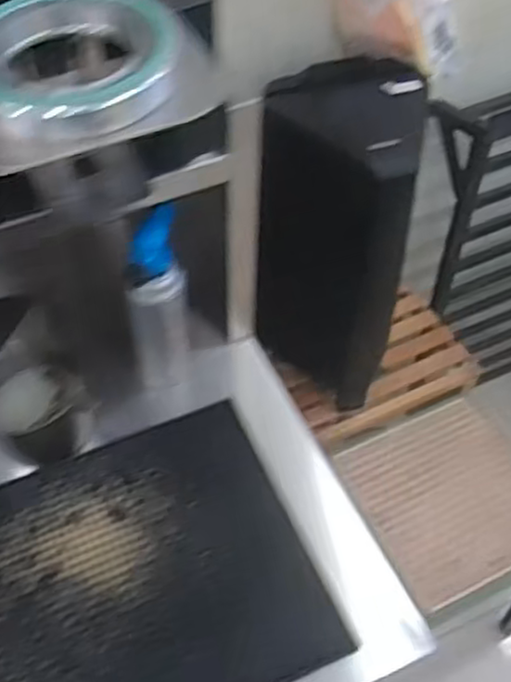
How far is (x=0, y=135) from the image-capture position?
398mm

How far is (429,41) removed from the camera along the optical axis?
92.7cm

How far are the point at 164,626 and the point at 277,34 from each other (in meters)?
0.742

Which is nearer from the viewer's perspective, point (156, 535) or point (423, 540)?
point (156, 535)

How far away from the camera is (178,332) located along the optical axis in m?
0.817

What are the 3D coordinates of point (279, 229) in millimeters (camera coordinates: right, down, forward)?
(35, -165, 1053)

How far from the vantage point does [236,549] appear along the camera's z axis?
29.09 inches

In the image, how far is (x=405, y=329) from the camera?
143.8 centimetres

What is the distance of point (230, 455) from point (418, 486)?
0.490 m

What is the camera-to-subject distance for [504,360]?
1.840 m

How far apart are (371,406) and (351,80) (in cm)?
56.6

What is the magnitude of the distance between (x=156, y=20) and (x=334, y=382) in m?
0.814

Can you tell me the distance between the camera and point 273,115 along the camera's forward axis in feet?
3.019

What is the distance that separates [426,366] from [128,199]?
0.879 metres

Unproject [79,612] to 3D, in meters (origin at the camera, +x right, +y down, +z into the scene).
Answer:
(-0.173, 0.264, 0.697)

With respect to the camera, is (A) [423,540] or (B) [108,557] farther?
(A) [423,540]

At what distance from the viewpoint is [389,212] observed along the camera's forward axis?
882 mm

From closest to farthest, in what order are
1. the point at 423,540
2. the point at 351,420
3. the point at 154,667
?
the point at 154,667 < the point at 423,540 < the point at 351,420

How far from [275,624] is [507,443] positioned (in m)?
0.650

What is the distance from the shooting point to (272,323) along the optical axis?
113.8 cm

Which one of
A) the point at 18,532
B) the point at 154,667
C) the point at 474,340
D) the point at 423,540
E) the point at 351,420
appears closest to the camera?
the point at 154,667

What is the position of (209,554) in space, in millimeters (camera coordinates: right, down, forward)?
(-49, 217, 737)

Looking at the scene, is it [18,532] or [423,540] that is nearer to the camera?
[18,532]
